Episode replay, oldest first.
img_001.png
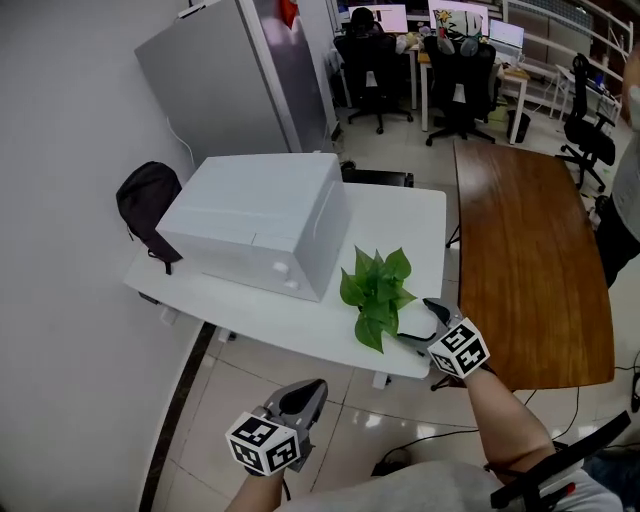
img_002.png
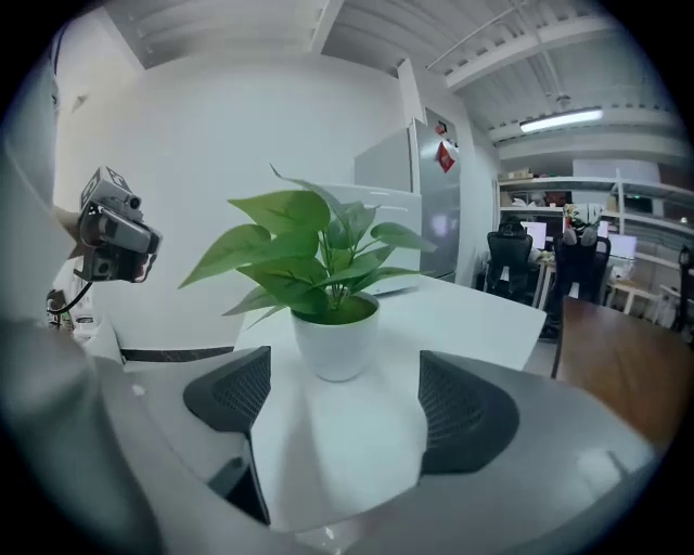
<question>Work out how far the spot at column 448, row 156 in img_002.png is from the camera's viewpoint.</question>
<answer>740 millimeters</answer>
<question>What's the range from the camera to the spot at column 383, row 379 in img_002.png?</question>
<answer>160 millimeters</answer>
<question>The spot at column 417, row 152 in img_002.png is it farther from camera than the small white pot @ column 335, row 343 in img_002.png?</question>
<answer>yes</answer>
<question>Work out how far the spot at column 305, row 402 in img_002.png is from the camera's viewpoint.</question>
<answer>131 millimeters</answer>
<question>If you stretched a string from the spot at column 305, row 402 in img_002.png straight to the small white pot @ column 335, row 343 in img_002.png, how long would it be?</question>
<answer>69 millimeters</answer>
